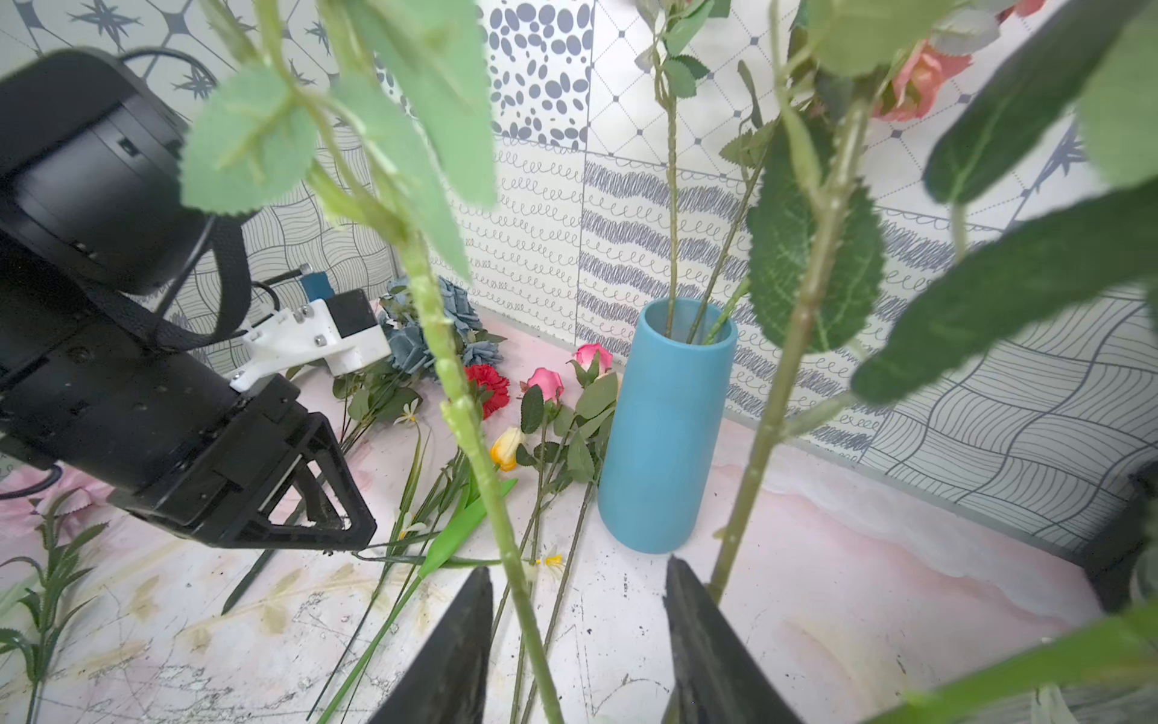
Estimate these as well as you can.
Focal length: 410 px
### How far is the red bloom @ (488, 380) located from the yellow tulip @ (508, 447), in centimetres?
~9.3 centimetres

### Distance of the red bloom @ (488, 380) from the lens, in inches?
I'd say 19.1 inches.

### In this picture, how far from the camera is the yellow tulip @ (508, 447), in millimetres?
Around 426 millimetres.

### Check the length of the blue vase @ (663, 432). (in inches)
About 8.5 inches.

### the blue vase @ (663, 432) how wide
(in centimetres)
8.0 centimetres or so.

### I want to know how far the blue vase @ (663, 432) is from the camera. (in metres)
Somewhere near 0.302 metres.

